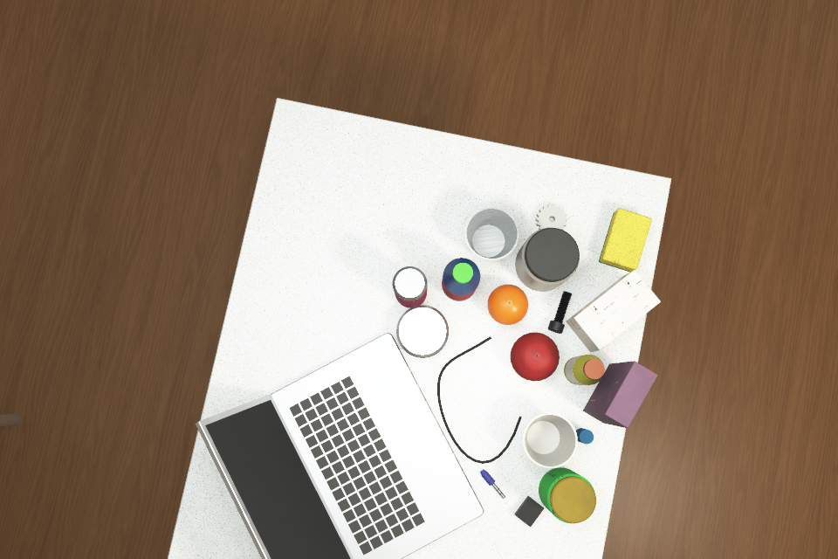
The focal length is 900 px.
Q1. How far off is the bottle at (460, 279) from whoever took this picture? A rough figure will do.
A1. Around 4ft.

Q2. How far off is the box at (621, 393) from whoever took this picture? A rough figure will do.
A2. Around 4ft.

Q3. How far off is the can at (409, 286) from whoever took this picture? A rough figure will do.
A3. Around 4ft.

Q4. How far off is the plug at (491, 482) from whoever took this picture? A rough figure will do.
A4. Around 5ft.

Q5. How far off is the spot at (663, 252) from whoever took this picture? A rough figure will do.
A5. Around 8ft.

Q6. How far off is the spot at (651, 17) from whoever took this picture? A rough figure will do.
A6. Around 8ft.

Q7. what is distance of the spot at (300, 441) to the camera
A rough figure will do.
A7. The spot at (300, 441) sits about 5ft away.

